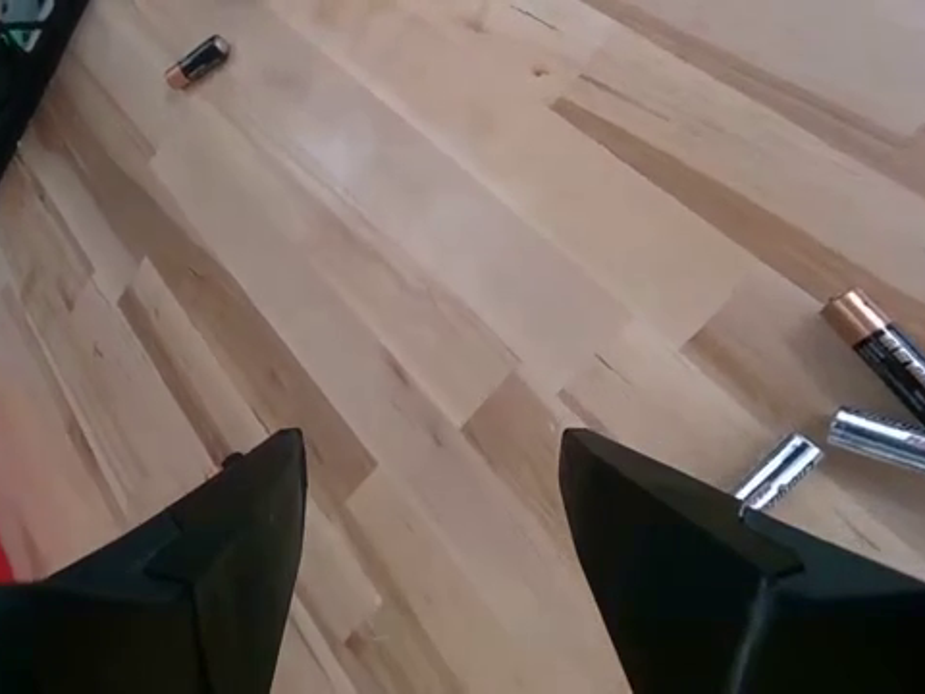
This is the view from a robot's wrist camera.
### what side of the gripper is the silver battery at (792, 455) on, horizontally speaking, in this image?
right

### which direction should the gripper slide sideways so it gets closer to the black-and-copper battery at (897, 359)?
right

